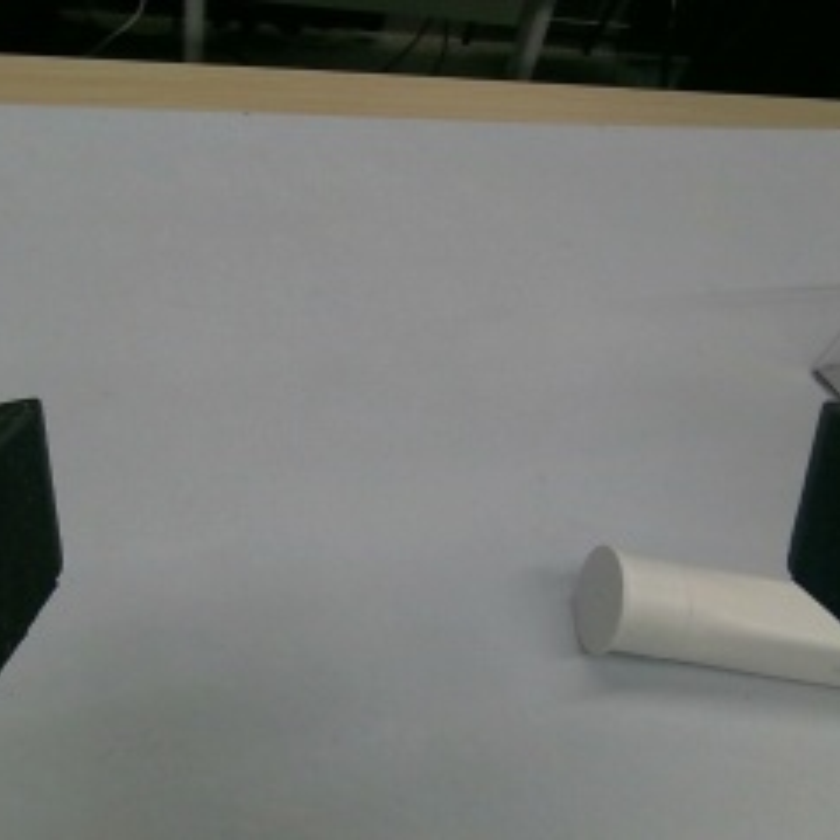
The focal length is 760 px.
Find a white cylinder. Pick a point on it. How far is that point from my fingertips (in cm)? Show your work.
Where the fingertips would meet: pixel (443, 463), depth ≈ 11.2 cm
White cylinder: pixel (708, 621), depth ≈ 19.0 cm
Ahead = object depth − fingertip depth = 19.0 − 11.2 = 7.8 cm
Right of the fingertips ≈ 7.4 cm
Down from the fingertips ≈ 4.4 cm
Distance = √(ahead² + right² + down²) = √(7.8² + 7.4² + 4.4²) = 11.6 cm
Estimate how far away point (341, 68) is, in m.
1.890
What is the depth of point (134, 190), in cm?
30.6
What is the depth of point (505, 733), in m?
0.181
